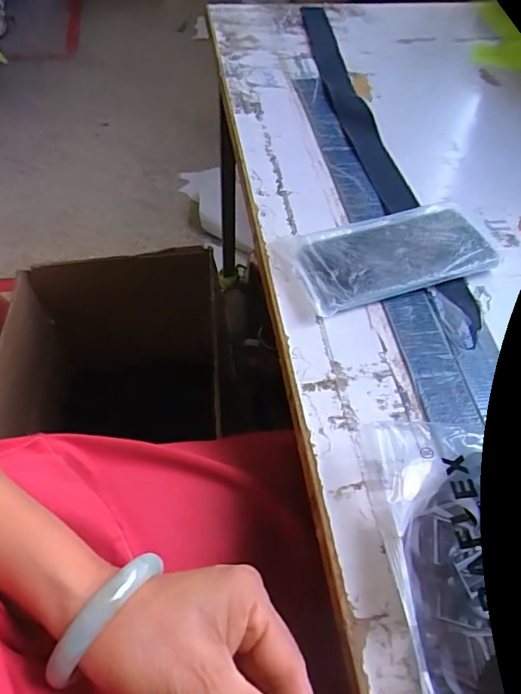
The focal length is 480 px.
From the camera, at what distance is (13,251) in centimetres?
145.9

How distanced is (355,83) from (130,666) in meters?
0.68

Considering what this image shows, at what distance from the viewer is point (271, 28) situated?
2.374 feet

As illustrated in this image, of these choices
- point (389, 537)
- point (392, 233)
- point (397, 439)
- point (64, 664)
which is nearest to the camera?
point (64, 664)

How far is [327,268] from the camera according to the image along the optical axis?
406 millimetres

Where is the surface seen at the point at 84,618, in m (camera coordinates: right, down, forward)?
(-0.080, 0.123, 0.218)

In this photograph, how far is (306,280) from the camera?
0.41 meters

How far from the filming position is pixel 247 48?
0.68 meters

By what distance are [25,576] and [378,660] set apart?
0.619 feet

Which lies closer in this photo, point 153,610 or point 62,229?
point 153,610

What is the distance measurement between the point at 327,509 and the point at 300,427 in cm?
6.0

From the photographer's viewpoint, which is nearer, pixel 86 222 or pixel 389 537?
pixel 389 537

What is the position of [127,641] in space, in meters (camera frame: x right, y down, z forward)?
(-0.059, 0.131, 0.214)

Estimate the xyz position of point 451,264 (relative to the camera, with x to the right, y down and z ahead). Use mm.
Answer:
(165, -71, 414)

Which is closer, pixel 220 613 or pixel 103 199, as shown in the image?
pixel 220 613

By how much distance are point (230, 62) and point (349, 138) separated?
8.97 inches

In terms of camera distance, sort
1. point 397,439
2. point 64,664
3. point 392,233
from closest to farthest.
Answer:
point 64,664, point 397,439, point 392,233

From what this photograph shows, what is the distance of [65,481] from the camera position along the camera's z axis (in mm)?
338

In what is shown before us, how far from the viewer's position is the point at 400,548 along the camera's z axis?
27.7cm

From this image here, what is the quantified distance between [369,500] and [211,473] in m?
0.12

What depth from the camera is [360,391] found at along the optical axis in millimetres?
357

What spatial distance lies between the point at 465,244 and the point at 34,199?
1.52 m

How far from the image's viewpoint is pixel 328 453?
0.33 meters
